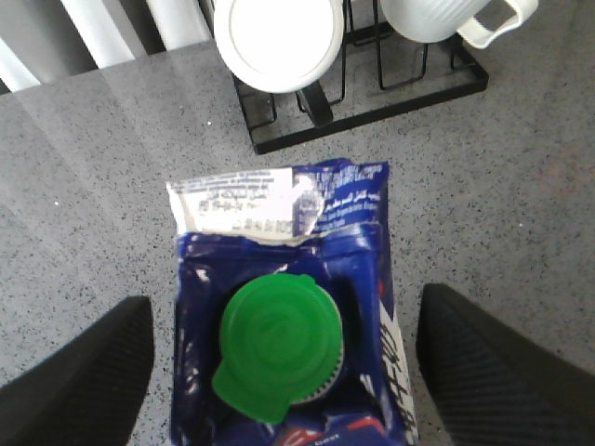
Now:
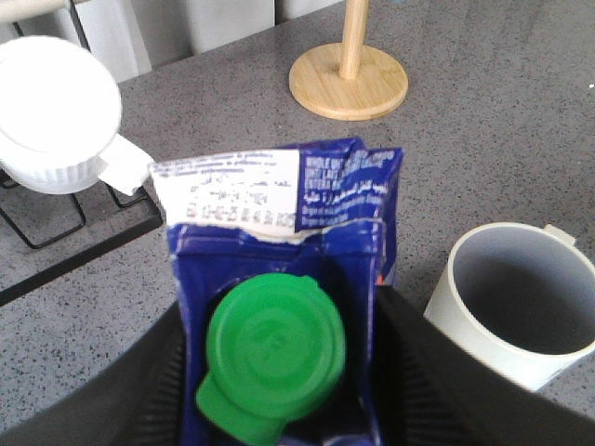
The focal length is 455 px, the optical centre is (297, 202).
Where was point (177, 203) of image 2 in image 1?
moved
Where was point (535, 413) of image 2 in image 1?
on the gripper
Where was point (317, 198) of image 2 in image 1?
moved
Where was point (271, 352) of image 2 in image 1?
moved
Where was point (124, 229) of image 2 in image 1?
[453, 85]
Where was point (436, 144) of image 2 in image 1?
out of view
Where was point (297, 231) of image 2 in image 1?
moved
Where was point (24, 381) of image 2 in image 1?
hidden
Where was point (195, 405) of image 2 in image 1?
on the gripper
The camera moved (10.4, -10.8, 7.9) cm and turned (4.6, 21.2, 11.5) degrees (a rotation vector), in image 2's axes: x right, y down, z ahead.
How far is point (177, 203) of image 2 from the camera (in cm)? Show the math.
In image 1: it moved, so can't triangulate
Depth by eye ≈ 9.7 cm
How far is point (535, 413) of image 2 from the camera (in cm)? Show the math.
In image 1: it moves with the camera, so can't triangulate
Depth by eye ≈ 6.6 cm
